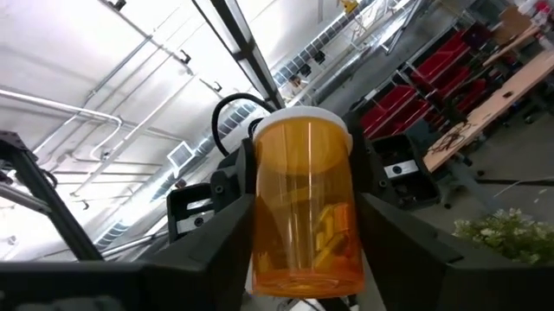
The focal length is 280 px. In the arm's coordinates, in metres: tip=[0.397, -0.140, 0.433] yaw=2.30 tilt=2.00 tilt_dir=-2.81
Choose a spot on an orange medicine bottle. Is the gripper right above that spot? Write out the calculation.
Orange medicine bottle: at (305, 212)
Where the gripper would land: (304, 204)
Error right in the image ≈ -0.003 m
Error up in the image ≈ -0.014 m
Image right, in the arm's axes = (cos(yaw), sin(yaw)) = (cos(2.30), sin(2.30)) = (-0.666, 0.746)
Image up, in the arm's axes = (-sin(yaw), cos(yaw)) = (-0.746, -0.666)
Move = error right * image right + error up * image up = -0.003 * (-0.666, 0.746) + (-0.014) * (-0.746, -0.666) = (0.012, 0.007) m
Goal = tip + move = (0.397, -0.140) + (0.012, 0.007) = (0.409, -0.133) m
Distance to move = sqrt(0.012^2 + 0.007^2) = 0.014 m
Lined up (within 0.02 m)? 0.014 < 0.02, so yes
